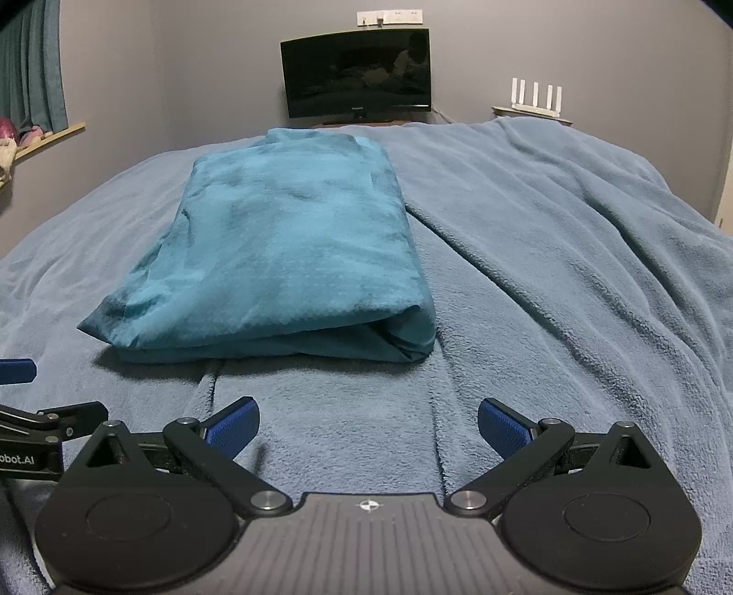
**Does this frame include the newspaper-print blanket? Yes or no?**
No

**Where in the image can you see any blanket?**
(572, 256)

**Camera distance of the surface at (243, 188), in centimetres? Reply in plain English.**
29 centimetres, roughly.

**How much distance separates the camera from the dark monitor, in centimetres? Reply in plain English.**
That's 133 centimetres.

